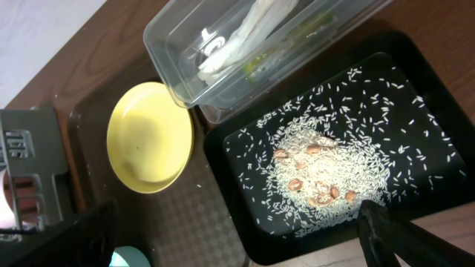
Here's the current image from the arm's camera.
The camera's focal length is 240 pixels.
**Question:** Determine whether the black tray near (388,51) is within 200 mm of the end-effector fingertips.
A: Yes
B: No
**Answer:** B

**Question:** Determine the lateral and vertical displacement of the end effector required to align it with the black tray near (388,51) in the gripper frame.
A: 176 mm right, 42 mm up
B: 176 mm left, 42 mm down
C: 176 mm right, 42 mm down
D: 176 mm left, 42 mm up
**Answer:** A

